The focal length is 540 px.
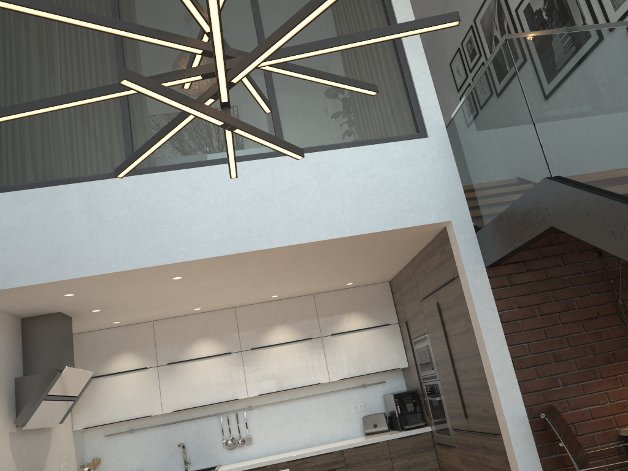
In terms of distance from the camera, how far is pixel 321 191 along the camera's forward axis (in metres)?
4.06

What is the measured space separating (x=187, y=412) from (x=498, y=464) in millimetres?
3261

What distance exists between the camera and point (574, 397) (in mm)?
3790

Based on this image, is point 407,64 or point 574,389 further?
point 407,64

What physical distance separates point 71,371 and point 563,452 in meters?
3.73

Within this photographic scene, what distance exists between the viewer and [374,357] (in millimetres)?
5797

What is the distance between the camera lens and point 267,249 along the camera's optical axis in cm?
391

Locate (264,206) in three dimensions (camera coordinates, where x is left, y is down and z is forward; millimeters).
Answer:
(362, -209, 3986)

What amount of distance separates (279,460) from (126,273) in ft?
8.21

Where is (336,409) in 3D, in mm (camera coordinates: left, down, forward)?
(-250, 1896, 5909)

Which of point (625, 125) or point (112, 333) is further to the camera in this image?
point (112, 333)

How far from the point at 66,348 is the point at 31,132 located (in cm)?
180

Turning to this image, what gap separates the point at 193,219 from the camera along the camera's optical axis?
3.91 meters

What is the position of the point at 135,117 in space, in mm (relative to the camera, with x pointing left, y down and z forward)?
(1366, -902, 4154)

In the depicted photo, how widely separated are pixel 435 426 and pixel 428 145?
3.11 metres

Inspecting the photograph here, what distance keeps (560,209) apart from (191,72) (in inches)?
92.2

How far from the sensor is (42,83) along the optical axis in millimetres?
4172

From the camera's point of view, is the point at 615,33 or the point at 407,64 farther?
the point at 407,64

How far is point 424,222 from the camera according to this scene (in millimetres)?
4064

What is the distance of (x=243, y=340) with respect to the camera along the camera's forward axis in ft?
18.8

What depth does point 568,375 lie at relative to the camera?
3.82 metres

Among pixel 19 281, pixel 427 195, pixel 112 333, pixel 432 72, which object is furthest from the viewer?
pixel 432 72

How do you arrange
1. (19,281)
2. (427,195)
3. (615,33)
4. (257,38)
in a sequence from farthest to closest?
(257,38)
(427,195)
(19,281)
(615,33)
